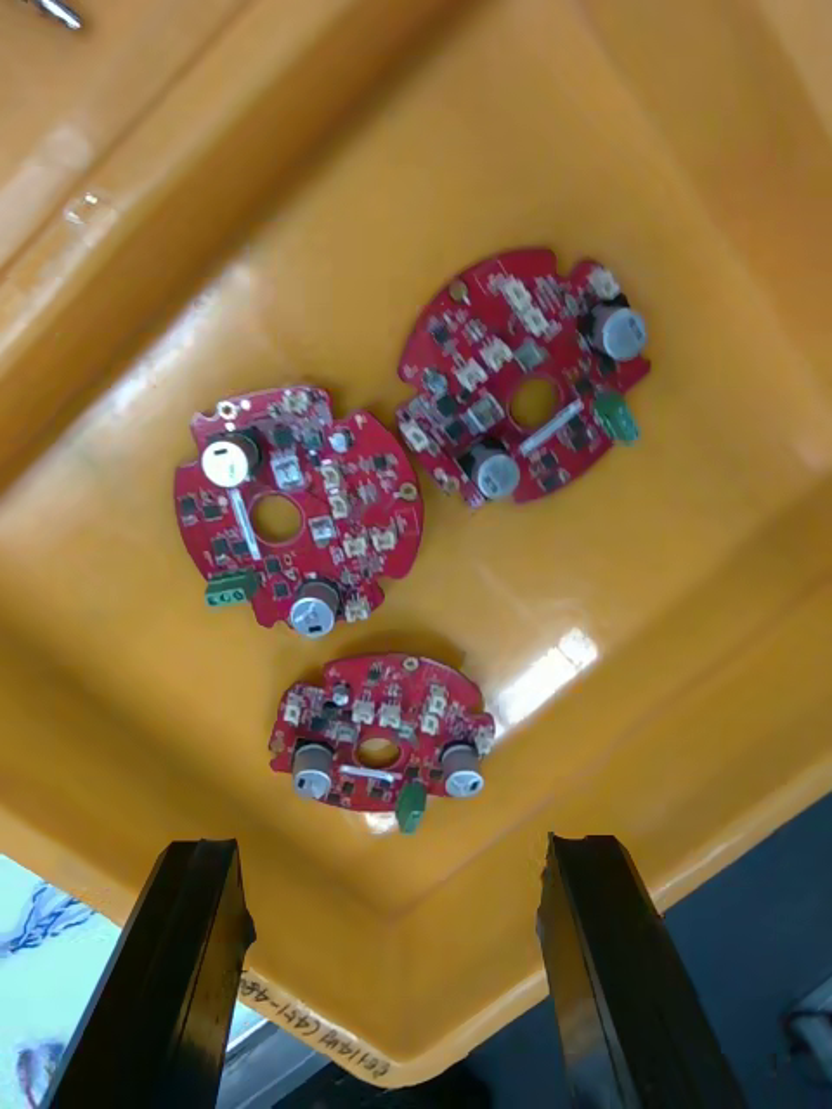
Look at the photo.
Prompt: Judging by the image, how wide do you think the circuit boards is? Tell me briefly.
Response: 0.090 meters wide.

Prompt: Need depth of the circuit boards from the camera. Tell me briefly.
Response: 0.248 meters or so.

